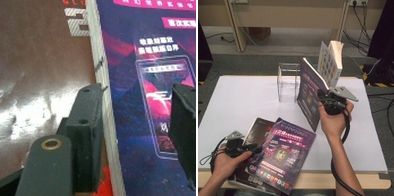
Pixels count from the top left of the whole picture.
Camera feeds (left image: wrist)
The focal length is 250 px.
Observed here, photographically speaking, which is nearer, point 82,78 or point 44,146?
point 44,146

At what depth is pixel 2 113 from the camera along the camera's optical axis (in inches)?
4.57

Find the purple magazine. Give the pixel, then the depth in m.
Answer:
[195,64], 0.159 m

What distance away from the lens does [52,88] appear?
0.13m

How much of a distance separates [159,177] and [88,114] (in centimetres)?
6.2

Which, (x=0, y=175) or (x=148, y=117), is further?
(x=148, y=117)

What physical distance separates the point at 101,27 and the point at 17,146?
8.1cm

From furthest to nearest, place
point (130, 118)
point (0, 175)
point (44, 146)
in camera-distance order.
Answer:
1. point (130, 118)
2. point (0, 175)
3. point (44, 146)

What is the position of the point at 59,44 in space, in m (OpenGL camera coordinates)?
(-0.022, 0.031, -0.142)

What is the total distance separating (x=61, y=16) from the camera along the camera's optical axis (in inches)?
5.99

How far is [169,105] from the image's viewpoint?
13.3 cm

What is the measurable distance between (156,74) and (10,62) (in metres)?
0.08

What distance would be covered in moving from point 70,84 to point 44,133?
3.0 centimetres

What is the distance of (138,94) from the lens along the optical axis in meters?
0.14

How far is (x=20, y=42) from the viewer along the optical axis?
135 millimetres

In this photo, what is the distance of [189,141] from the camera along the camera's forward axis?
0.263ft

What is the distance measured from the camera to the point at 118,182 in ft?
0.38

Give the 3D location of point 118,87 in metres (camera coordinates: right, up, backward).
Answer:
(0.011, 0.006, -0.134)
